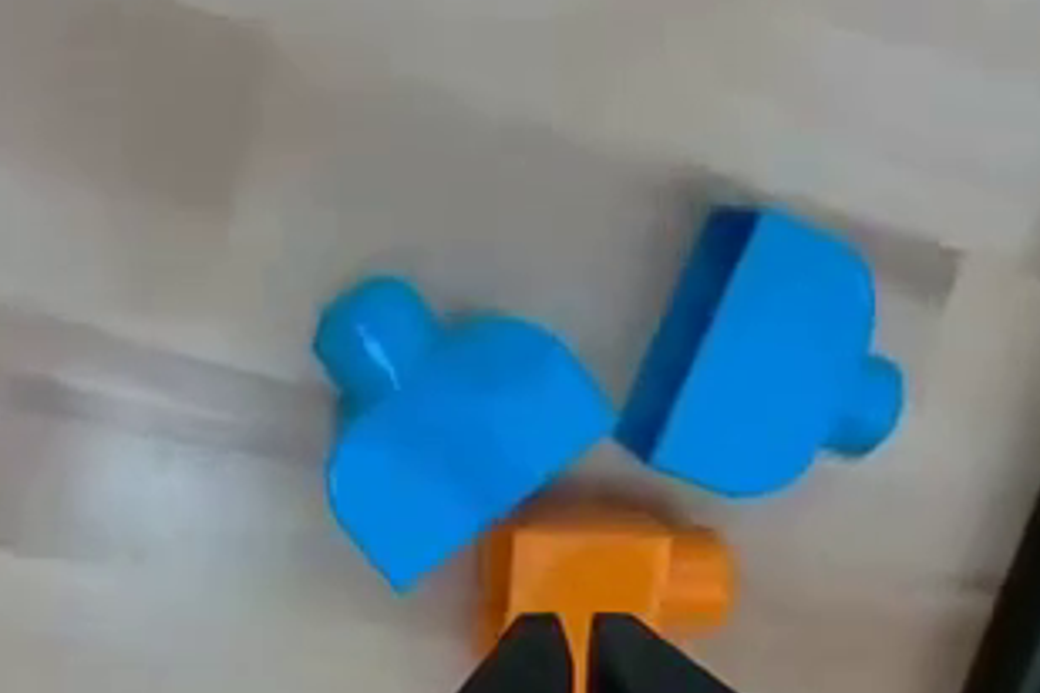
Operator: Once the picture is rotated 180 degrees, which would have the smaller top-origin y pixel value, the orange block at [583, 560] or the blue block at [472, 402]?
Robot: the orange block
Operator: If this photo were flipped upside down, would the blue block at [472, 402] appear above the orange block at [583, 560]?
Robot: no
